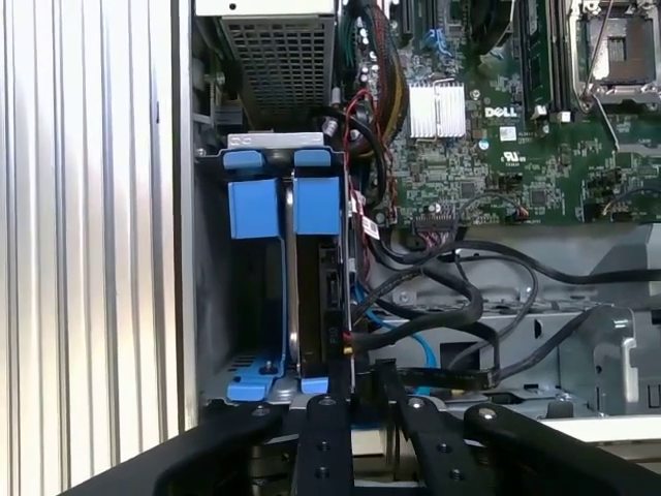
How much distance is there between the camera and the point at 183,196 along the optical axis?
17.6 cm

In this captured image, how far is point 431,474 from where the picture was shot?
0.07 meters

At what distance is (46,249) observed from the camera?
33.2cm

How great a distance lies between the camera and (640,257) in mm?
253

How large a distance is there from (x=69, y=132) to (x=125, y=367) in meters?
0.20

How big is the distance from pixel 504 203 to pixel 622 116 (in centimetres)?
12.5

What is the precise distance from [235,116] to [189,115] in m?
0.03

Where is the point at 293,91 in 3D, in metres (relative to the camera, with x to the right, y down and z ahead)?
(-0.023, -0.103, 0.259)

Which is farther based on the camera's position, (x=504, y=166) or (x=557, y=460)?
(x=504, y=166)

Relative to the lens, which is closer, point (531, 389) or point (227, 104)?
point (227, 104)

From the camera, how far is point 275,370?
0.21m

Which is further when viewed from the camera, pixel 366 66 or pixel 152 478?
pixel 366 66

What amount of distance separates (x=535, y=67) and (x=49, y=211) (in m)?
0.41

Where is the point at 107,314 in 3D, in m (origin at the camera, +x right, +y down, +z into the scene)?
(-0.181, 0.050, 0.332)

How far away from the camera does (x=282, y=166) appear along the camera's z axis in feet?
0.64

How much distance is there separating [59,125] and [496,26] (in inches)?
13.74

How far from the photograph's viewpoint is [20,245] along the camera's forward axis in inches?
13.06

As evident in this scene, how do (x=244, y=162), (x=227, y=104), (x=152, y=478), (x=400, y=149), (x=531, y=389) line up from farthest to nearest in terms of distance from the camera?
(x=400, y=149) → (x=531, y=389) → (x=227, y=104) → (x=244, y=162) → (x=152, y=478)

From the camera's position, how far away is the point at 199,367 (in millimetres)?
183

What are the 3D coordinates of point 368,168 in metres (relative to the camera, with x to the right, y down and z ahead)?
(0.027, -0.060, 0.289)

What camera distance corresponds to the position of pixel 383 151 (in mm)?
267

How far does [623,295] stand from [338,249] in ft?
0.68

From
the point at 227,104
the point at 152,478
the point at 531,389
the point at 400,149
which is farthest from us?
the point at 400,149
